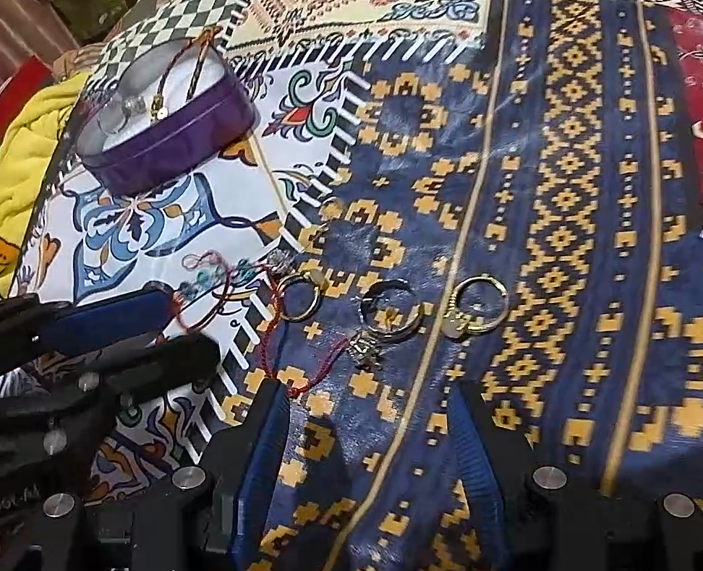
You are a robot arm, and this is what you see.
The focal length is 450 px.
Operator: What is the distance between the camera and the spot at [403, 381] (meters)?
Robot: Its depth is about 0.144 m.
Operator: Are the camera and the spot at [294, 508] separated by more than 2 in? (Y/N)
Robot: Y
